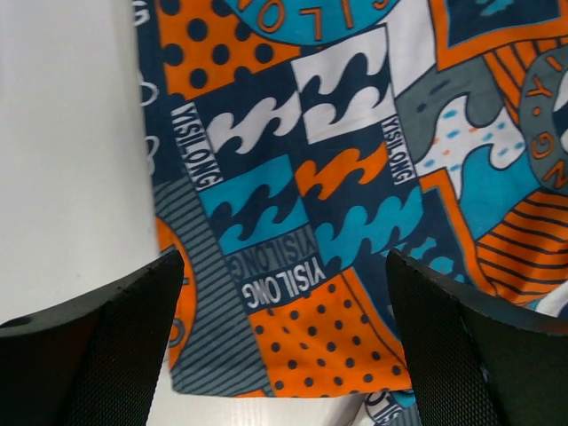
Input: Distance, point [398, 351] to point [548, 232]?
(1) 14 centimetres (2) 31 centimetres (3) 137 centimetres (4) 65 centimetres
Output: 1
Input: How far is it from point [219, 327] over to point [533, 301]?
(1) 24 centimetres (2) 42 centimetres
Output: 1
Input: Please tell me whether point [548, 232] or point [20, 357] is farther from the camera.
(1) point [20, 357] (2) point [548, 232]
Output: 2
